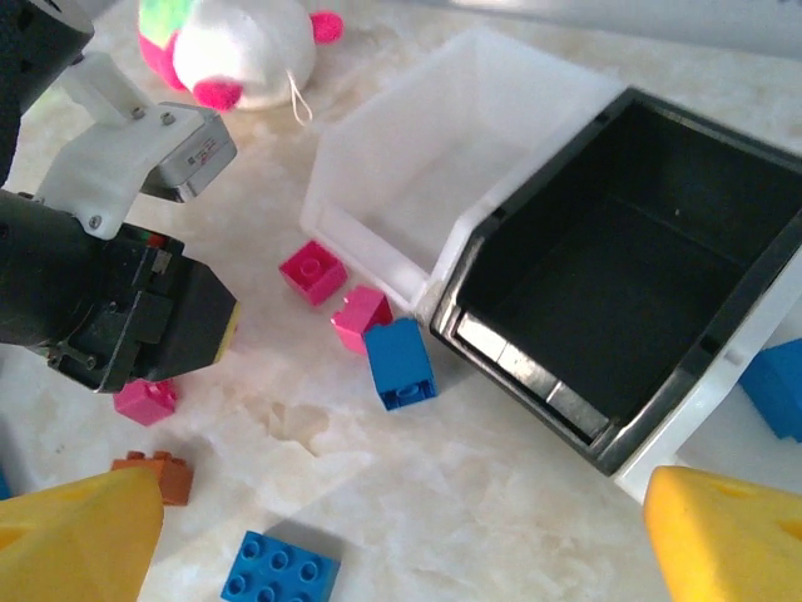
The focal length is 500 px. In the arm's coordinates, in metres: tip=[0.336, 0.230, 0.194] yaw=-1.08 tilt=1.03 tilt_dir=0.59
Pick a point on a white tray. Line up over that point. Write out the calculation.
White tray: at (377, 176)
Spot straight below the gripper: (460, 573)
Error right in the picture ≈ -0.040 m
Error up in the picture ≈ 0.252 m
Picture right, in the arm's axes = (cos(yaw), sin(yaw)) = (cos(-1.08), sin(-1.08)) = (0.471, -0.882)
Picture up, in the arm's axes = (-sin(yaw), cos(yaw)) = (0.882, 0.471)
Move = error right × picture right + error up × picture up = -0.040 × (0.471, -0.882) + 0.252 × (0.882, 0.471) = (0.203, 0.154) m
Goal = tip + move = (0.336, 0.230) + (0.203, 0.154) = (0.539, 0.384) m
Distance to move = √(0.203² + 0.154²) = 0.255 m
Already lined up (within 0.02 m)? 0.255 ≥ 0.02, so no
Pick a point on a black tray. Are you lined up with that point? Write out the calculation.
Black tray: at (526, 365)
Spot straight below the gripper: (460, 573)
Error right in the picture ≈ 0.042 m
Error up in the picture ≈ 0.090 m
Picture right, in the arm's axes = (cos(yaw), sin(yaw)) = (cos(-1.08), sin(-1.08)) = (0.471, -0.882)
Picture up, in the arm's axes = (-sin(yaw), cos(yaw)) = (0.882, 0.471)
Move = error right × picture right + error up × picture up = 0.042 × (0.471, -0.882) + 0.090 × (0.882, 0.471) = (0.099, 0.005) m
Goal = tip + move = (0.336, 0.230) + (0.099, 0.005) = (0.435, 0.235) m
Distance to move = √(0.099² + 0.005²) = 0.099 m
Lined up (within 0.02 m)? 0.099 ≥ 0.02, so no
